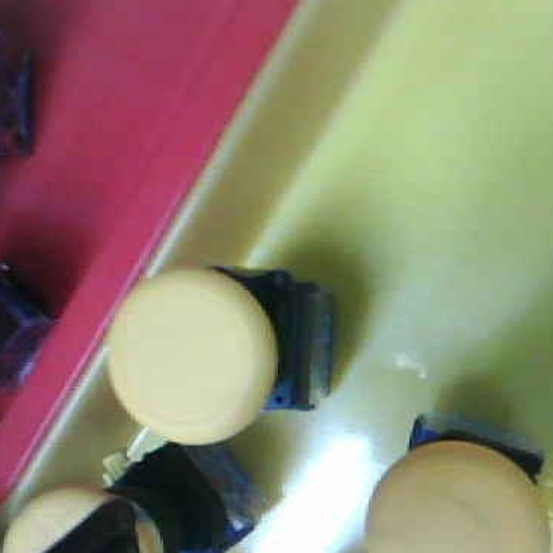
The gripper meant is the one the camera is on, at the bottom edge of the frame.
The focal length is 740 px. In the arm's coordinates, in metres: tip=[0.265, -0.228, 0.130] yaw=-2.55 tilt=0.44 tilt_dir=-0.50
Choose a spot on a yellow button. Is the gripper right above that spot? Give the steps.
Yellow button: at (458, 540)
Going straight down, the gripper lands at: (418, 492)
Error right in the image ≈ 0.009 m
Error up in the image ≈ -0.011 m
Image right, in the arm's axes = (cos(yaw), sin(yaw)) = (cos(-2.55), sin(-2.55)) = (-0.830, -0.558)
Image up, in the arm's axes = (-sin(yaw), cos(yaw)) = (0.558, -0.830)
Move = error right × image right + error up × image up = 0.009 × (-0.830, -0.558) + (-0.011) × (0.558, -0.830) = (-0.014, 0.004) m
Goal = tip + move = (0.265, -0.228) + (-0.014, 0.004) = (0.251, -0.224) m
Length of the move = √((-0.014)² + 0.004²) = 0.015 m
Lined up (within 0.02 m)? 0.015 < 0.02, so yes
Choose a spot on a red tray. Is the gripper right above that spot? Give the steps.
Red tray: at (142, 82)
Going straight down, the gripper lands at: (418, 492)
Error right in the image ≈ -0.091 m
Error up in the image ≈ 0.120 m
Image right, in the arm's axes = (cos(yaw), sin(yaw)) = (cos(-2.55), sin(-2.55)) = (-0.830, -0.558)
Image up, in the arm's axes = (-sin(yaw), cos(yaw)) = (0.558, -0.830)
Move = error right × image right + error up × image up = -0.091 × (-0.830, -0.558) + 0.120 × (0.558, -0.830) = (0.142, -0.049) m
Goal = tip + move = (0.265, -0.228) + (0.142, -0.049) = (0.407, -0.277) m
Length of the move = √(0.142² + (-0.049)²) = 0.150 m
Lined up (within 0.02 m)? 0.150 ≥ 0.02, so no
